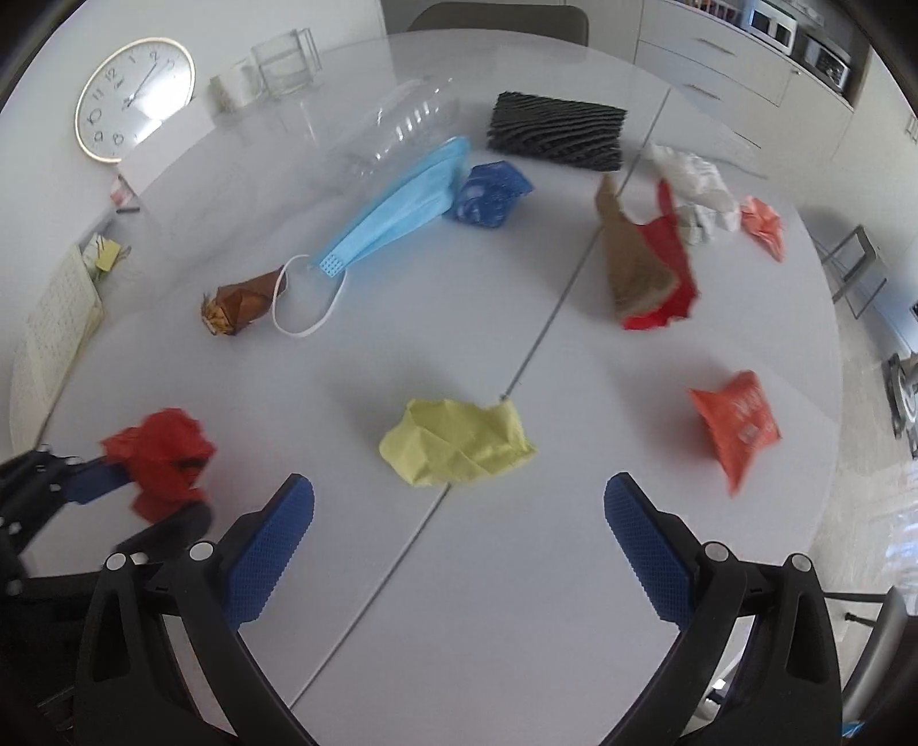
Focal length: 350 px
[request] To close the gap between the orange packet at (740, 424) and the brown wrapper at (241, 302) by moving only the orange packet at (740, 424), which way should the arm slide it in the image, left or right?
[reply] left
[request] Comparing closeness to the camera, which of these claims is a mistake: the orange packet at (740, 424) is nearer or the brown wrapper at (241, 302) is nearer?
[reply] the brown wrapper is nearer
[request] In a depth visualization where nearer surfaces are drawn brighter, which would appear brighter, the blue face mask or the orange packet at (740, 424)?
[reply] the orange packet
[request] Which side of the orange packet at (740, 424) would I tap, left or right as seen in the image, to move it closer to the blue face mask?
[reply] right
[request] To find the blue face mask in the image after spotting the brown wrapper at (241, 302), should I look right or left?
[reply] right
